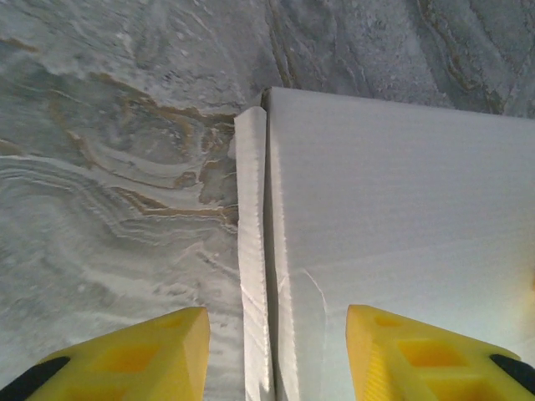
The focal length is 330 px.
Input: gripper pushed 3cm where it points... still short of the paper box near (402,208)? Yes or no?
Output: yes
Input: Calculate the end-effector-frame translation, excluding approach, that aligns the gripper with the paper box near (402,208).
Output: You'd go 6.0cm right and 0.2cm up.
